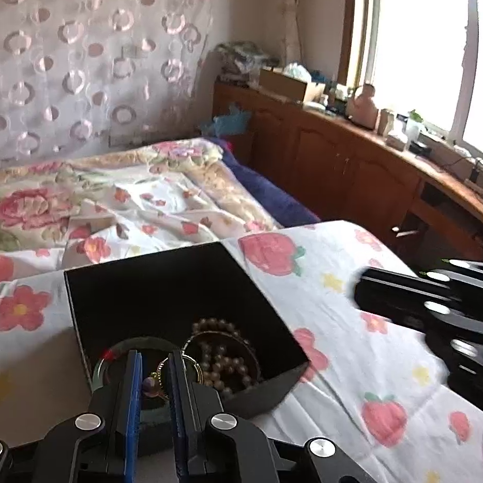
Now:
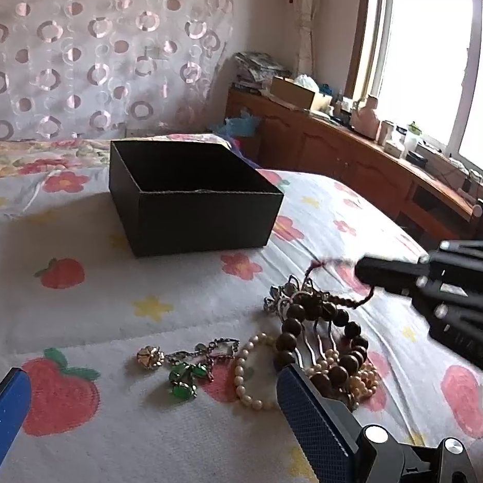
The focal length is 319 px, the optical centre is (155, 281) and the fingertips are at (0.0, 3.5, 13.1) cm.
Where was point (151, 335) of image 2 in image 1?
out of view
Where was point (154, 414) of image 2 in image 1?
out of view
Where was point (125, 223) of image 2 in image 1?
[93, 398]
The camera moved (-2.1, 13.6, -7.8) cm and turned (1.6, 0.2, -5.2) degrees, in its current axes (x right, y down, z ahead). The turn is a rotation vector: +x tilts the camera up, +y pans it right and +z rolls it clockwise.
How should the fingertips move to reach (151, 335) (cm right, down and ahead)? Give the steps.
In image 1: out of view, so can't triangulate
Depth ≈ 19.5 cm
Right of the camera = (x - centre x) × depth / focal length = (151 - 155) × 19.5 / 319 = -0.2 cm
Down from the camera = (y - centre y) × depth / focal length = (335 - 281) × 19.5 / 319 = 3.3 cm
From the fingertips = (right, down, depth) - fingertips = (-0.2, 3.3, 19.5) - (0.0, 3.5, 13.1) = (-0.2, -0.2, 6.4) cm
Between the fingers? no
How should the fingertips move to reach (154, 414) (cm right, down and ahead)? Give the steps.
In image 1: out of view, so can't triangulate
Depth ≈ 15.5 cm
Right of the camera ≈ 0.0 cm
Down from the camera ≈ 6.9 cm
From the fingertips = (right, down, depth) - fingertips = (0.0, 6.9, 15.5) - (0.0, 3.5, 13.1) = (0.0, 3.4, 2.4) cm
Between the fingers? no
